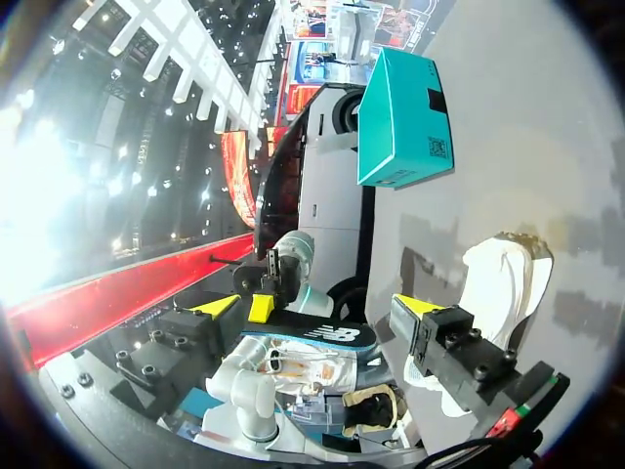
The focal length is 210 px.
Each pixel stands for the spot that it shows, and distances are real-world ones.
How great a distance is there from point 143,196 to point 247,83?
16.264ft

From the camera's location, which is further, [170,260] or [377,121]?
[170,260]

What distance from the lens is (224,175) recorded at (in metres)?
5.700

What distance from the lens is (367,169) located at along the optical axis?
0.706 m

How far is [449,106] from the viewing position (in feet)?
1.068

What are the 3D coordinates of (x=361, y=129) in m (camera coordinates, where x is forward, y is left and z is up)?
(0.700, -0.166, 0.355)

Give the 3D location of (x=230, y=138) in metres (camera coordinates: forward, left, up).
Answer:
(5.528, 2.613, 2.639)

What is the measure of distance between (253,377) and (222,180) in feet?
20.296

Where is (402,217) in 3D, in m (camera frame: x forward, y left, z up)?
(0.633, -0.278, 0.025)

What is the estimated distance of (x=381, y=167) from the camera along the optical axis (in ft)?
1.415

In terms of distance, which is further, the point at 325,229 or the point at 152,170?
the point at 152,170

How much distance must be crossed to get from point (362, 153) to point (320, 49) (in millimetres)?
7293

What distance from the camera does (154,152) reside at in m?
3.748

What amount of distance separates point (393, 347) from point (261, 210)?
248.3 centimetres

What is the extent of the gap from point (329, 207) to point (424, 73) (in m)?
2.370

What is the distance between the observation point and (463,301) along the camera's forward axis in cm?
20.0

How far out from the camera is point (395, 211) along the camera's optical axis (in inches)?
27.42

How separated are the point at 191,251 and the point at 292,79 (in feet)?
20.218

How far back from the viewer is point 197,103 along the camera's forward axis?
15.135 ft

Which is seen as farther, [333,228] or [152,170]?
[152,170]

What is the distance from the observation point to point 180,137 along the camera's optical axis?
4.399 meters

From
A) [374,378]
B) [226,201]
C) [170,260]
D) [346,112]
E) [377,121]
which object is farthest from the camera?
[226,201]

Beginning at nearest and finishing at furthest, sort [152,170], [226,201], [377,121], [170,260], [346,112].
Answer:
[377,121] < [346,112] < [152,170] < [170,260] < [226,201]
